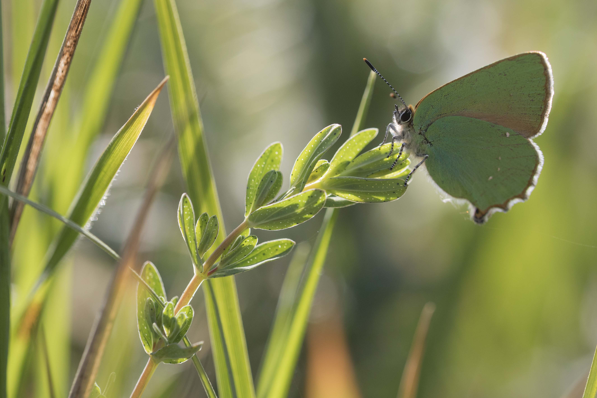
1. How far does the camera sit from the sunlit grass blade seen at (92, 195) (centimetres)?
It's roughly 5.7 centimetres from the lens.
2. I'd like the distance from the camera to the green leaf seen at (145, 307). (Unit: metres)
Around 0.049 metres.
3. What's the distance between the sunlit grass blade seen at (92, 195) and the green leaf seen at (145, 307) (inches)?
Around 0.6 inches.
